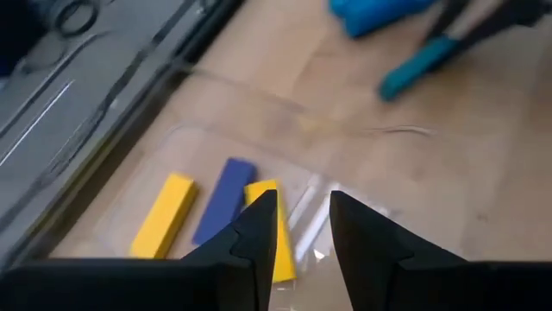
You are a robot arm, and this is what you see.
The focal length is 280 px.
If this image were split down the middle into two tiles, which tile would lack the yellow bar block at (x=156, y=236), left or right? Right.
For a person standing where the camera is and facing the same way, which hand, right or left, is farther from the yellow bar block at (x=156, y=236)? Right.
